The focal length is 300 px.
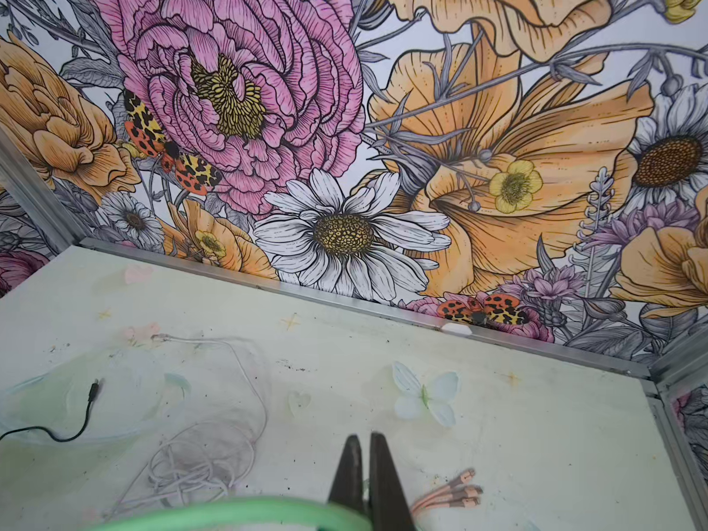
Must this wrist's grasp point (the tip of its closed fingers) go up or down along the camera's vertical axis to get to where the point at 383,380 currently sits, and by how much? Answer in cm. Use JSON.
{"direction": "down", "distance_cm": 11.3}

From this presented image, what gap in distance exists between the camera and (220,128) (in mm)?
439

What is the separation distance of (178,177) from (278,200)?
0.182 metres

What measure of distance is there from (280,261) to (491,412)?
432 millimetres

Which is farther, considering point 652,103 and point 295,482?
point 295,482

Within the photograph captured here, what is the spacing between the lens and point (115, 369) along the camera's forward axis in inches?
18.50

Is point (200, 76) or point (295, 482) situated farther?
point (200, 76)

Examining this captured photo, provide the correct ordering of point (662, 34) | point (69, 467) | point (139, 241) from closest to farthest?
point (662, 34) < point (69, 467) < point (139, 241)

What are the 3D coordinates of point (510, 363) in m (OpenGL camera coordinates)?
(0.259, -0.150, -0.474)

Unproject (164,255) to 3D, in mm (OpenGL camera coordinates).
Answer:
(-408, 20, -663)

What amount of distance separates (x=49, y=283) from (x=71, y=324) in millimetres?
127

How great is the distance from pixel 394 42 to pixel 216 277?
0.501m

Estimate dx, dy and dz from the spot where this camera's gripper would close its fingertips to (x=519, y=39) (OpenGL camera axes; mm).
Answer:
(153, 254, -190)

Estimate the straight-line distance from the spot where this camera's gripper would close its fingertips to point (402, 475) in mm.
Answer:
346

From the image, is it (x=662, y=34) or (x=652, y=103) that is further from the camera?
(x=652, y=103)

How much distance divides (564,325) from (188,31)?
0.669 metres

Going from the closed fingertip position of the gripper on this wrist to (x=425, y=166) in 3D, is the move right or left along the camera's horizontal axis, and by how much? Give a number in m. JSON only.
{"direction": "right", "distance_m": 0.089}

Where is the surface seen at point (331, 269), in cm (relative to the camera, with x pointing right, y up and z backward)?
(-4.1, -0.8, -55.4)

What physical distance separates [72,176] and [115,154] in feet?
0.481

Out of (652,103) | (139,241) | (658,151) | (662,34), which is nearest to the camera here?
(662,34)

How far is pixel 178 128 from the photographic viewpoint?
0.457m

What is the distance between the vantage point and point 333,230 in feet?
1.617

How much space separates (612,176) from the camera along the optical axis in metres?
0.328

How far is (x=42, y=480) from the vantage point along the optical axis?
0.372 meters

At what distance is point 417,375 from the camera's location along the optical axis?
46.0 centimetres

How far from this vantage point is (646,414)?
418mm

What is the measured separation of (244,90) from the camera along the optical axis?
0.396m
